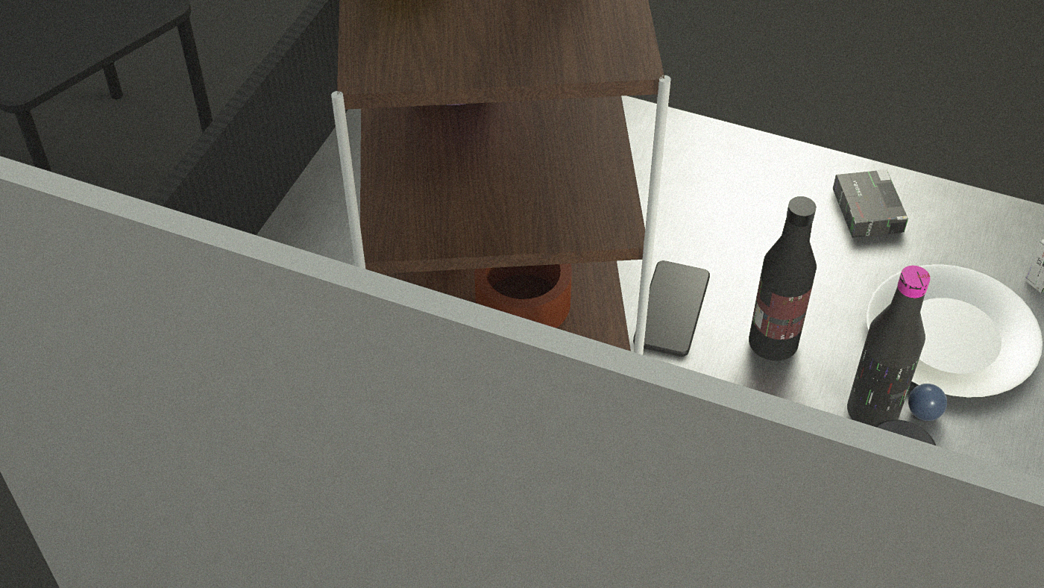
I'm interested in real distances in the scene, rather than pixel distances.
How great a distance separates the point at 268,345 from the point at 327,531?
0.842ft

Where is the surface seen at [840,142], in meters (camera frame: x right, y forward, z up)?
(0.731, 3.187, 0.349)

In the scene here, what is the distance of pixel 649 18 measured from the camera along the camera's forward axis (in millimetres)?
1130

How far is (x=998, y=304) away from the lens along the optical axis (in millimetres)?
1693

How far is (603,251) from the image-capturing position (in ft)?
4.019

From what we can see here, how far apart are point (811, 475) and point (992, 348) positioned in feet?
2.752

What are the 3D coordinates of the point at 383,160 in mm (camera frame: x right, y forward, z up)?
(-129, 1299, 125)

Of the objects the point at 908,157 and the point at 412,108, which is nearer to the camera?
the point at 412,108

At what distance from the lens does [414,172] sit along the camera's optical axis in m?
1.288

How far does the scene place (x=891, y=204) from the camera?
1.782 meters

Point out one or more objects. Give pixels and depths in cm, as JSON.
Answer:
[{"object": "box", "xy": [869, 203], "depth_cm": 178.4}, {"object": "bottle", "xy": [890, 353], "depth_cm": 148.1}]

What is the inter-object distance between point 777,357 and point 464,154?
21.08 inches

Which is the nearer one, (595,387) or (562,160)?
(595,387)

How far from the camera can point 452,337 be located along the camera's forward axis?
0.951m

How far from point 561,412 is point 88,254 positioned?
0.386m

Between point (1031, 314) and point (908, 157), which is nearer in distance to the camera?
point (1031, 314)

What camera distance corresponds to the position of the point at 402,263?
1.217 metres

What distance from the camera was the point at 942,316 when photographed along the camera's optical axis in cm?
169.0
